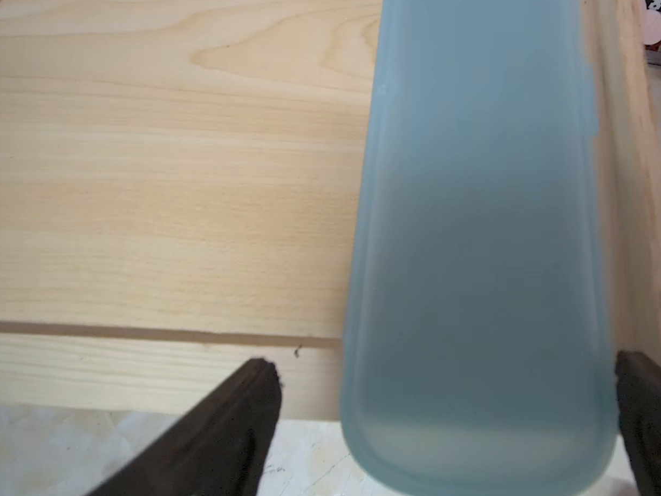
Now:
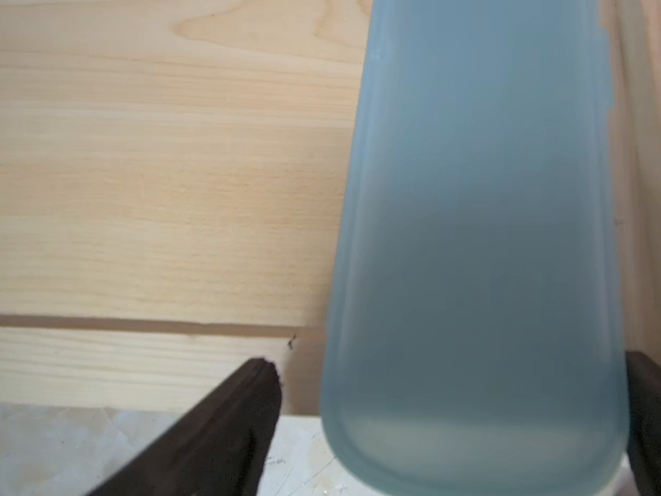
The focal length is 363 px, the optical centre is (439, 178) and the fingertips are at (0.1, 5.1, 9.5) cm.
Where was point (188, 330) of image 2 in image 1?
[203, 339]
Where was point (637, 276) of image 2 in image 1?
[617, 293]
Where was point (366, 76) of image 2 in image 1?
[373, 107]
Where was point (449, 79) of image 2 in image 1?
[446, 111]
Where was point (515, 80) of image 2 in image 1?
[506, 112]
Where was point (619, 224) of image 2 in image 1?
[602, 241]
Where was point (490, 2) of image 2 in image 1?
[484, 40]
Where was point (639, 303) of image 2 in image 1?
[619, 317]
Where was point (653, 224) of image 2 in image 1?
[630, 245]
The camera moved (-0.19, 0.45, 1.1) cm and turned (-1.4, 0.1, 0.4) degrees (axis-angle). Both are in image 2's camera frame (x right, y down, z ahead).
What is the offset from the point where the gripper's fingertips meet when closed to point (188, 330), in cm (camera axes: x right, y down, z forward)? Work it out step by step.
In image 1: (203, 339)
Lens distortion: small
With the camera's turn undone = (203, 339) rotated by (1.4, -0.1, -0.4) degrees = (206, 330)
Shift in x = 206 - 188 = 18 px
Pixels from centre = 206 - 439 = -233 px
Depth = (focal length × move right - pixels from centre × move ahead) / shift = (363 × (-0.19) - (-233) × 1.1) / 18 = (-68.97 - (-256.3)) / 18 = 187.33 / 18 = 10.4 cm
Right of the camera ≈ -7.2 cm
Down from the camera ≈ 4.1 cm
From the fingertips = (right, down, depth) - fingertips = (-7.2, 4.1, 10.4) - (0.1, 5.1, 9.5) = (-7.3, -1.0, 0.9) cm
Would closing now pinch that exact spot? no
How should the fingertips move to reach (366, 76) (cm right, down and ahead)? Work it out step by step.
In image 1: (373, 107)
Lens distortion: small
With the camera's turn undone = (373, 107) rotated by (1.4, -0.1, -0.4) degrees = (371, 98)
Shift in y = 98 - 76 = 22 px
Pixels from centre = 98 - 178 = -80 px
Depth = (focal length × move down - pixels from centre × move ahead) / shift = (363 × 0.45 - (-80) × 1.1) / 22 = (163.35 - (-88)) / 22 = 251.35 / 22 = 11.4 cm
Right of the camera ≈ -2.3 cm
Down from the camera ≈ -3.0 cm
From the fingertips = (right, down, depth) - fingertips = (-2.3, -3.0, 11.4) - (0.1, 5.1, 9.5) = (-2.4, -8.1, 1.9) cm
Would closing now pinch that exact spot? no
